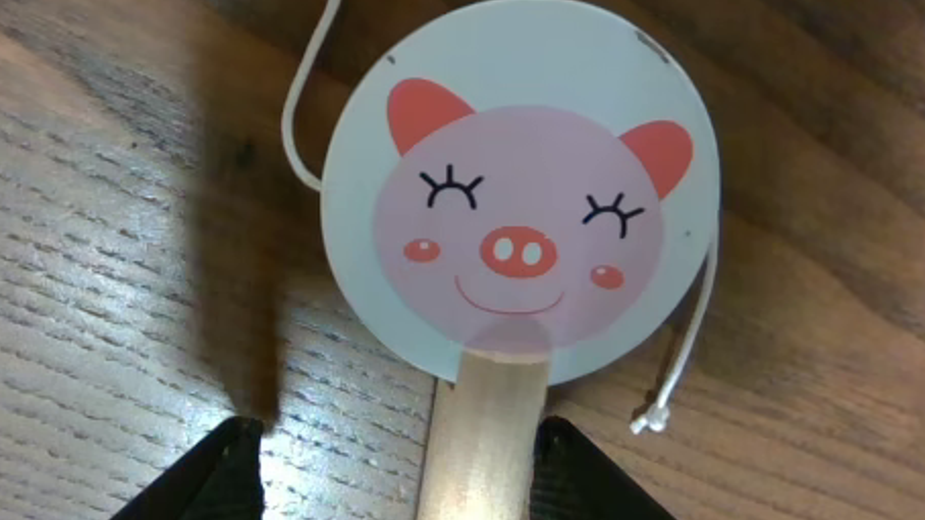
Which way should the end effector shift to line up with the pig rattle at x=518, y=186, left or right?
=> Right
